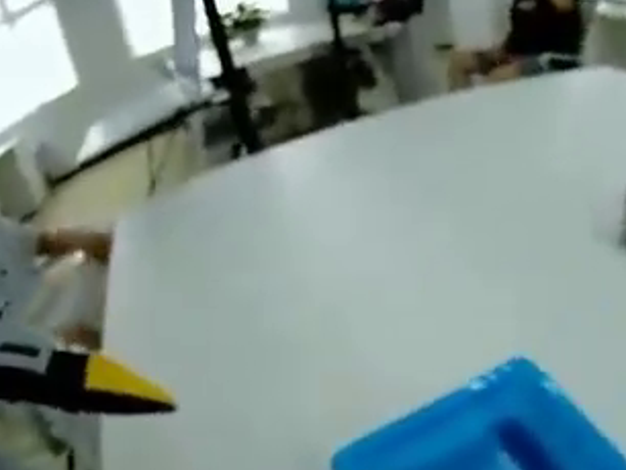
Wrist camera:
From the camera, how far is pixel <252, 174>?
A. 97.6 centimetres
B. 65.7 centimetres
B.
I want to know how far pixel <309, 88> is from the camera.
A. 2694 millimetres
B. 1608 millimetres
A.
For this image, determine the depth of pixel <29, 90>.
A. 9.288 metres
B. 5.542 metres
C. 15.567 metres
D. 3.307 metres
D.
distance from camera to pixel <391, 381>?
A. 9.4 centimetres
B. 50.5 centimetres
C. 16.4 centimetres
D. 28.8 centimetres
D.
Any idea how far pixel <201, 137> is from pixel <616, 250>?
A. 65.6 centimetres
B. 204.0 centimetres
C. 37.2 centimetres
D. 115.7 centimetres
B.
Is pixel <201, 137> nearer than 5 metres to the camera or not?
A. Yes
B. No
A.
